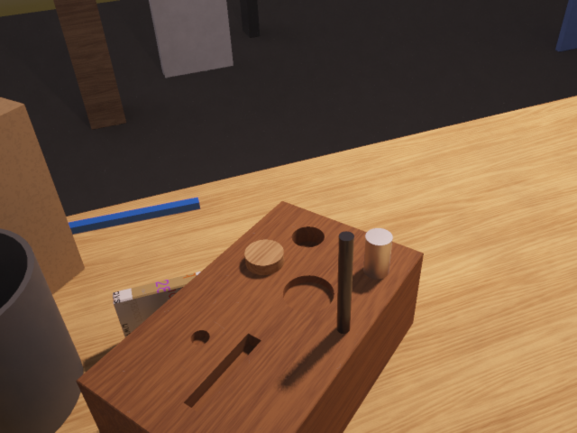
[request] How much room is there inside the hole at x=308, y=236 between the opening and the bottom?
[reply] 1.1 centimetres
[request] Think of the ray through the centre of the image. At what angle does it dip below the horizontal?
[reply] 37 degrees
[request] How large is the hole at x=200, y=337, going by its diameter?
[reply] 0.9 centimetres
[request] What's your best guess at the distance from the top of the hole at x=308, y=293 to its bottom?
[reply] 0.5 centimetres
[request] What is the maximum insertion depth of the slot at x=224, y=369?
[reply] 0.8 centimetres
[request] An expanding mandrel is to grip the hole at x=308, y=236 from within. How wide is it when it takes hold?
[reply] 1.9 centimetres
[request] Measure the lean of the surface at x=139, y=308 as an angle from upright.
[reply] 0 degrees
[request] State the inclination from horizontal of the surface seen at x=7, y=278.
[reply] 90 degrees
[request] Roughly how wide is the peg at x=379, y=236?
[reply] 1.4 centimetres
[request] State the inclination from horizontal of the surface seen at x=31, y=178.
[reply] 90 degrees
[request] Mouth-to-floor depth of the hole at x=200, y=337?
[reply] 0.5 centimetres
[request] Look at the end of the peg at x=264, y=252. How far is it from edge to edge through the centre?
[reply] 2.1 centimetres
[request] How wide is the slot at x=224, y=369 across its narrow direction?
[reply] 0.8 centimetres
